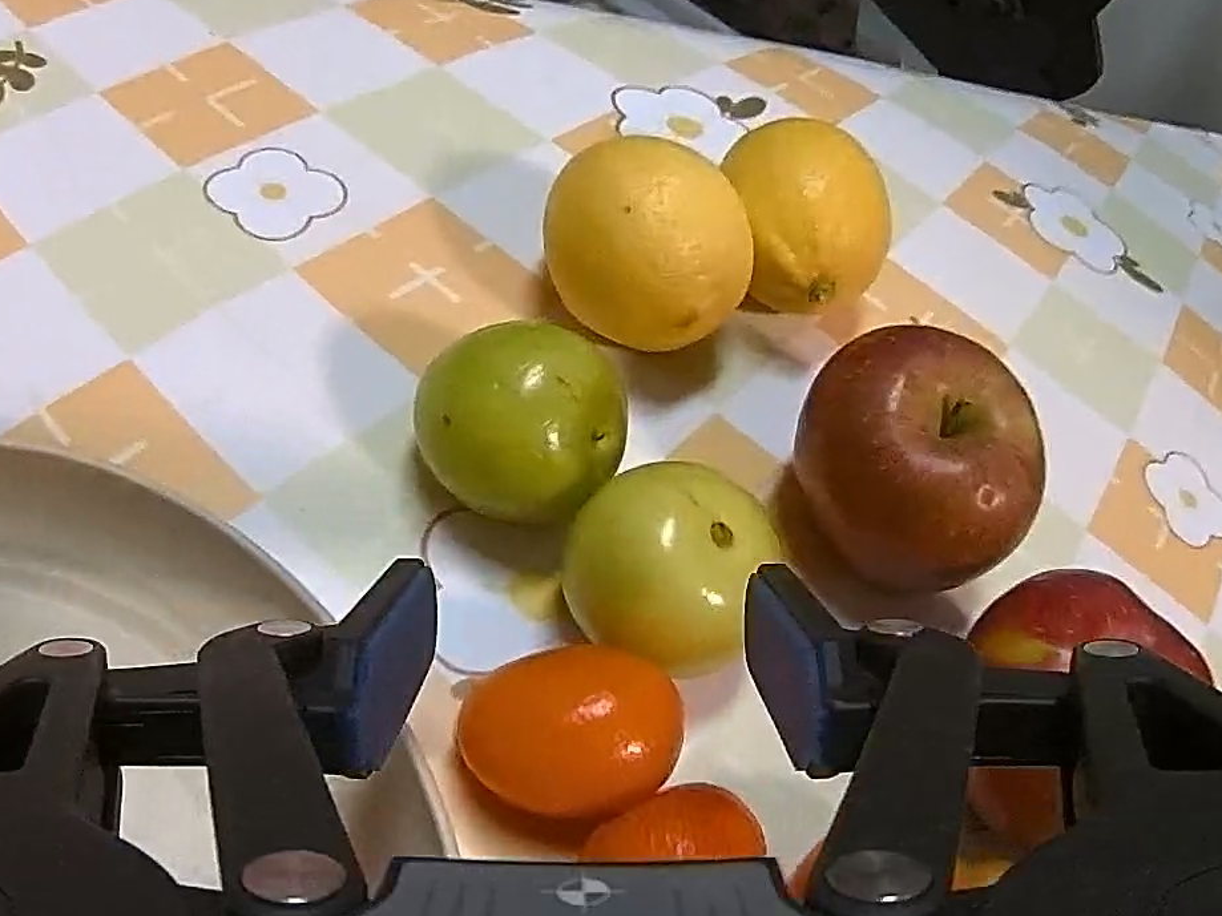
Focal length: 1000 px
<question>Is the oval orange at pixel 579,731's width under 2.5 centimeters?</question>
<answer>No.</answer>
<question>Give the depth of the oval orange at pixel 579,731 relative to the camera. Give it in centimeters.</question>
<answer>17.6 centimeters.</answer>
